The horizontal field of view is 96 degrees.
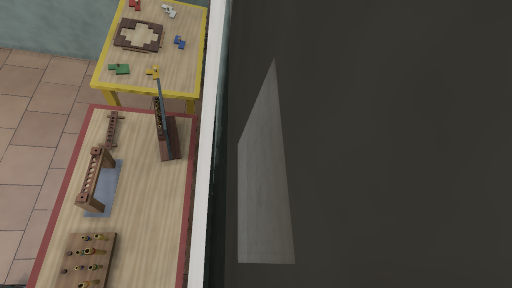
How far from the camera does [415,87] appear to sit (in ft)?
0.52

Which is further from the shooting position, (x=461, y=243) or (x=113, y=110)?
(x=113, y=110)

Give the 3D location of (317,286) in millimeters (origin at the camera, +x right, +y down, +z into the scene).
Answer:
(69, 160, 258)

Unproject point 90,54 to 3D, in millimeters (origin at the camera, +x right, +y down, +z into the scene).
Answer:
(-1525, -824, 2121)

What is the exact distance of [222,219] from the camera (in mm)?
1130

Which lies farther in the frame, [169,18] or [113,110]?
[169,18]

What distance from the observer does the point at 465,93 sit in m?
0.13

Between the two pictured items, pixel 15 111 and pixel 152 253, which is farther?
pixel 15 111

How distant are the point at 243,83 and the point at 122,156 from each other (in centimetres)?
72.3

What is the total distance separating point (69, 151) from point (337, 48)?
85.20 inches

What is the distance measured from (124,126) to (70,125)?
106.4 cm

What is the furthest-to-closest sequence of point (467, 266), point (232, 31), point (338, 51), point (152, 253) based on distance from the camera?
1. point (232, 31)
2. point (152, 253)
3. point (338, 51)
4. point (467, 266)

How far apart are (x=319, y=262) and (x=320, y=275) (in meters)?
0.01

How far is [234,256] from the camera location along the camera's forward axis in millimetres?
751

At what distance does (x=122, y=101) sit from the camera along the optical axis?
207.1 cm

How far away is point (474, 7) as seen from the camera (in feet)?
0.42

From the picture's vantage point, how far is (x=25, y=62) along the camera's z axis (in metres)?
2.00

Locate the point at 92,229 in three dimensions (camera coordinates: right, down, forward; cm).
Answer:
(-68.4, 35.7, 96.3)

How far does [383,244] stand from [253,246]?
407 millimetres

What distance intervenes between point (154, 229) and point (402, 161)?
1.08 meters

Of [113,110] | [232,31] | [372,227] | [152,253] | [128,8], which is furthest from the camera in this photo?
[128,8]

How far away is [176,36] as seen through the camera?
1.46 metres

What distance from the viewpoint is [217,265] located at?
1.18 meters
